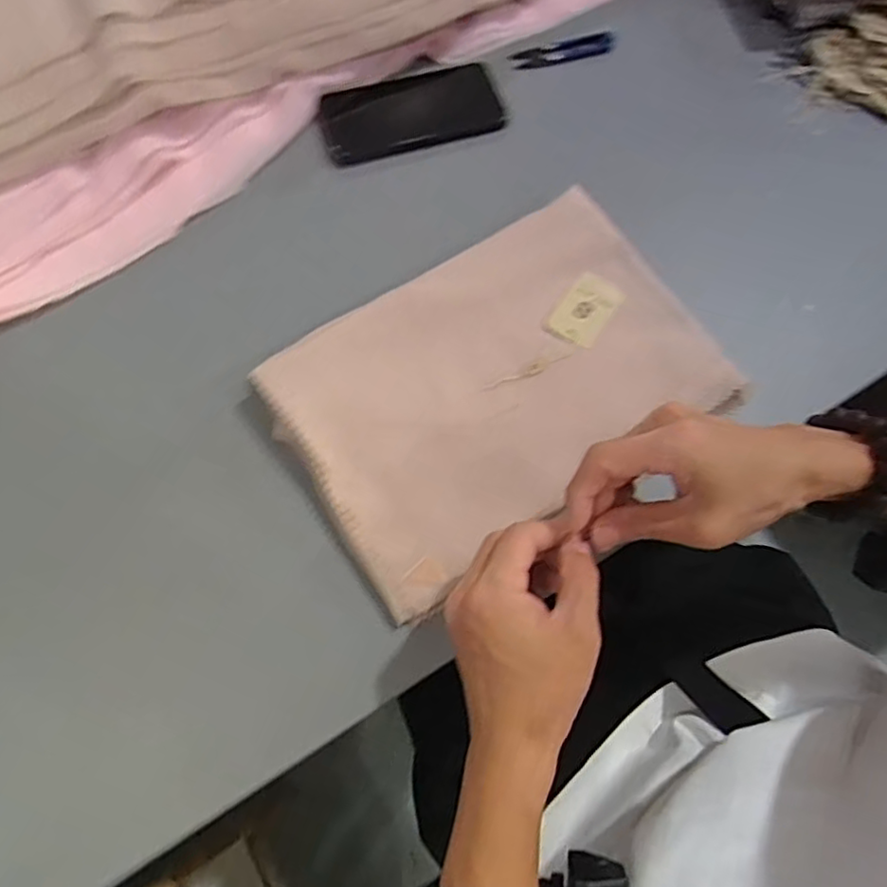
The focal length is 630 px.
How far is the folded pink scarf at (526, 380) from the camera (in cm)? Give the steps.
Opposite edges: (323, 507), (659, 278)
Physical size ≈ 30.5 cm
Apparent size = √((659 − 323)² + (507 − 278)²) = 407 px
Distance from the camera = focal length × physical size ÷ apparent size = 630 × 30.5 ÷ 407 = 47.2 cm
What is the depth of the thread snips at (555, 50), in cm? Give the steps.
Opposite edges: (510, 62), (615, 38)
Physical size ≈ 10.9 cm
Apparent size = √((615 − 510)² + (62 − 38)²) = 108 px
Distance from the camera = focal length × physical size ÷ apparent size = 630 × 10.9 ÷ 108 = 63.6 cm
